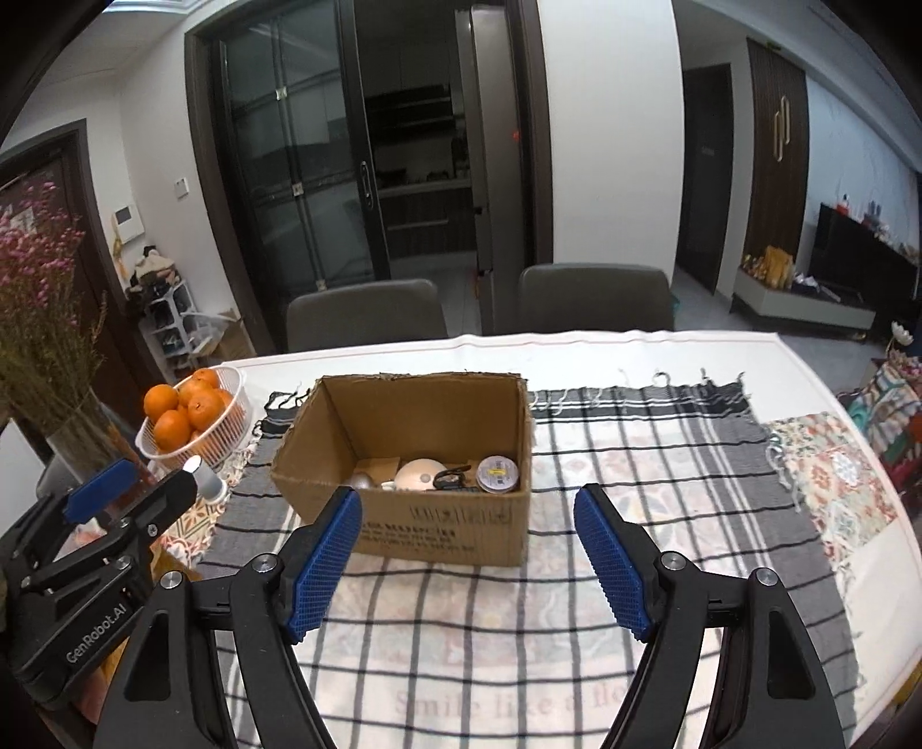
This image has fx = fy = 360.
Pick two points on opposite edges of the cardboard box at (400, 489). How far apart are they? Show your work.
Physical size ≈ 19.5 cm
Edge pixels: (398, 557), (404, 375)
Size in pixels = √((404 − 398)² + (557 − 375)²) = 182 px
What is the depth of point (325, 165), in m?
1.21
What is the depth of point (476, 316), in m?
2.30
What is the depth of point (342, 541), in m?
0.09
